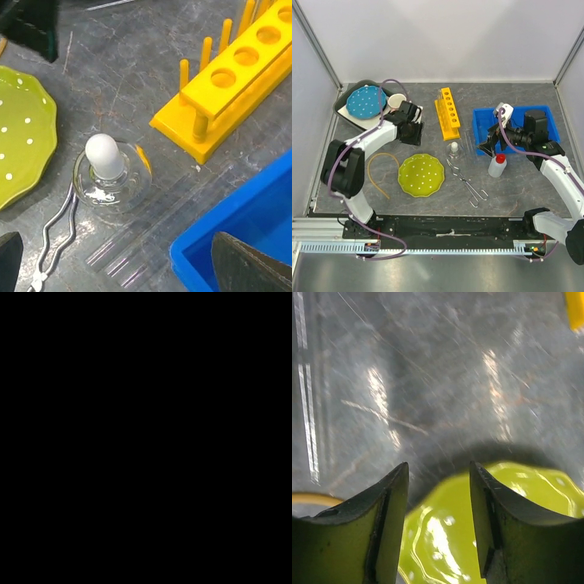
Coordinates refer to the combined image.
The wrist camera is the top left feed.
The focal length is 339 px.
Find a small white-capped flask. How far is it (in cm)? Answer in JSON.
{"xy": [104, 167], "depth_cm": 28.5}
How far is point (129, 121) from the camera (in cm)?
39.8
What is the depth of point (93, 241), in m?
0.356
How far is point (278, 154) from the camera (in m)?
0.366
